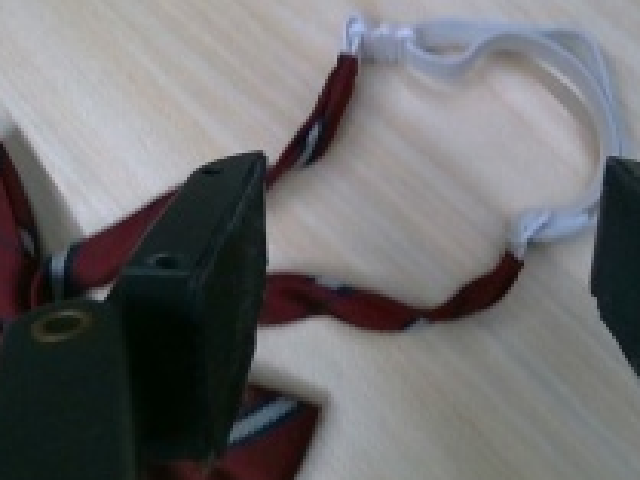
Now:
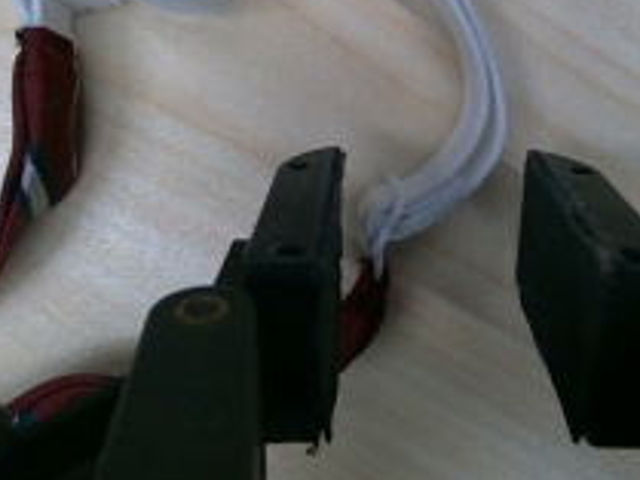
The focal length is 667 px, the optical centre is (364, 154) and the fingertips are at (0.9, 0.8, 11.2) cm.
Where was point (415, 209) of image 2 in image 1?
[553, 224]
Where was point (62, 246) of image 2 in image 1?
[300, 195]
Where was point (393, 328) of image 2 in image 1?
[507, 306]
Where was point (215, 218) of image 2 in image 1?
[407, 204]
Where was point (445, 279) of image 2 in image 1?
[549, 282]
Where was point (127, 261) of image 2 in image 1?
[339, 215]
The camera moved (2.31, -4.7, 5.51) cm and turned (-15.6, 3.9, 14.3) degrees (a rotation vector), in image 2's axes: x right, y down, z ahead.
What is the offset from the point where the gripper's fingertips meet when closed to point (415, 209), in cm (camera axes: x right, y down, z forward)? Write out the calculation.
Match in image 1: (553, 224)
Lens distortion: small
With the camera's turn undone = (553, 224) rotated by (15.6, -3.9, -14.3) degrees = (497, 0)
Shift in y = 0 - 209 = -209 px
Pixels from centre = 0 - 154 = -154 px
Depth = (focal length * move down - pixels from centre * move ahead) / shift = (667 * (-4.7) - (-154) * 5.51) / (-209) = (-3134.9 - (-848.54)) / (-209) = -2286.36 / (-209) = 10.9 cm
Right of the camera = (x - centre x) * depth / focal length = (415 - 364) * 10.9 / 667 = 0.8 cm
Down from the camera = (y - centre y) * depth / focal length = (209 - 154) * 10.9 / 667 = 0.9 cm
From the fingertips = (right, down, depth) - fingertips = (0.8, 0.9, 10.9) - (0.9, 0.8, 11.2) = (-0.1, 0.1, -0.3) cm
Would the fingertips close on that exact spot? yes
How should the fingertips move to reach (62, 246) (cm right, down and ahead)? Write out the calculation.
Match in image 1: (300, 195)
Lens distortion: small
With the camera's turn undone = (300, 195) rotated by (15.6, -3.9, -14.3) degrees = (242, 34)
Shift in y = 34 - 246 = -212 px
Pixels from centre = 34 - 154 = -120 px
Depth = (focal length * move down - pixels from centre * move ahead) / shift = (667 * (-4.7) - (-120) * 5.51) / (-212) = (-3134.9 - (-661.2)) / (-212) = -2473.7 / (-212) = 11.7 cm
Right of the camera = (x - centre x) * depth / focal length = (62 - 364) * 11.7 / 667 = -5.3 cm
Down from the camera = (y - centre y) * depth / focal length = (246 - 154) * 11.7 / 667 = 1.6 cm
From the fingertips = (right, down, depth) - fingertips = (-5.3, 1.6, 11.7) - (0.9, 0.8, 11.2) = (-6.2, 0.8, 0.5) cm
Would the fingertips close on that exact spot? no
